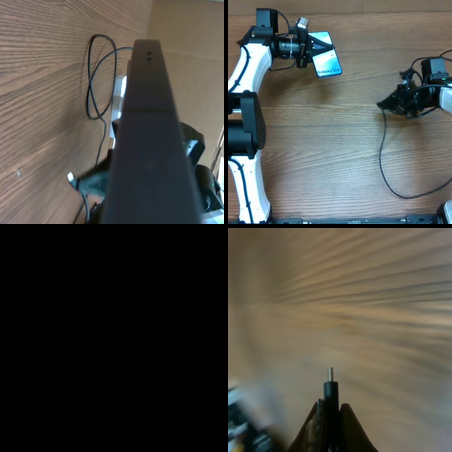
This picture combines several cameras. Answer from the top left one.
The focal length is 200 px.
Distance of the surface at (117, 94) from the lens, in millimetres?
Roughly 600 millimetres.
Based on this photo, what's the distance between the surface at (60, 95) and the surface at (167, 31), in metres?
Roughly 0.679 metres.
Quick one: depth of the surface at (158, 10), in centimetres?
Roughly 83.4 centimetres.
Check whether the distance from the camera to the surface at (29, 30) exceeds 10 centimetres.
Yes.
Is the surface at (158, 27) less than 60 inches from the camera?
Yes.
